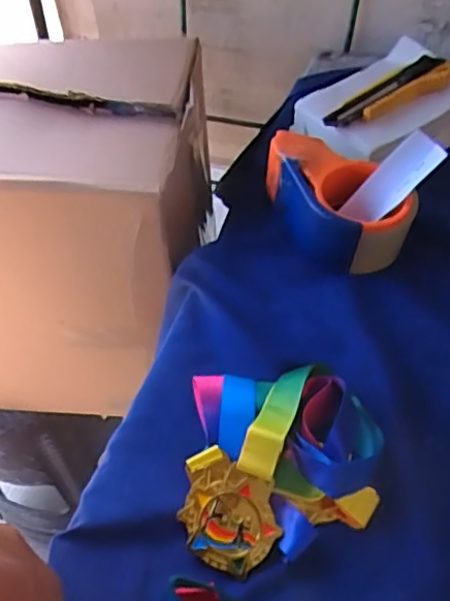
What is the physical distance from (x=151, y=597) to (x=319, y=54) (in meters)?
0.643

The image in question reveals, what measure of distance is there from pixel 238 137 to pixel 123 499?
0.652m

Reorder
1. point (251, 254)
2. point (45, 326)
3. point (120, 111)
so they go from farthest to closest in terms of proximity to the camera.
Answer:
point (45, 326) → point (120, 111) → point (251, 254)

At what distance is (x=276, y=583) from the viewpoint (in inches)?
14.75

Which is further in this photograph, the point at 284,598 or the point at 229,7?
the point at 229,7

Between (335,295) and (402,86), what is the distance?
0.784 ft

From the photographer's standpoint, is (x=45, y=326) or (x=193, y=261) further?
(x=45, y=326)

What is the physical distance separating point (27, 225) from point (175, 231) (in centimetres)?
14.7

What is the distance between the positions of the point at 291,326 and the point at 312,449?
0.412 feet

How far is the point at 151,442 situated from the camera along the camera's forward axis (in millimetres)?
439

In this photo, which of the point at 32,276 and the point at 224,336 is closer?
the point at 224,336

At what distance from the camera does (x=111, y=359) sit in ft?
2.409

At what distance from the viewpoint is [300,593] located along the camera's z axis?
37.1cm

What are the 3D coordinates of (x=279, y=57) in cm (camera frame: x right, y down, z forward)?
(6.7, -31.3, 80.3)

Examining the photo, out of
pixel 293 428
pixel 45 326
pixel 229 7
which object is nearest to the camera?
pixel 293 428

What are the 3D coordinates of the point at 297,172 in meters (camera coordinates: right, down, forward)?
(0.062, -0.111, 0.539)

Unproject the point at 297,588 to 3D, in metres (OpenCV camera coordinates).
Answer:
(0.045, 0.183, 0.373)

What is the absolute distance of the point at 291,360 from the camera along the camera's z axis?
1.535 ft

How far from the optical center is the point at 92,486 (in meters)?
0.415

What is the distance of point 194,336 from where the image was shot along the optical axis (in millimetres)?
502

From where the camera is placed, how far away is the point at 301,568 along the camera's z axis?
0.382 m

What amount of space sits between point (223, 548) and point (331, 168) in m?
0.331

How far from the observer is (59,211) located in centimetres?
54.6
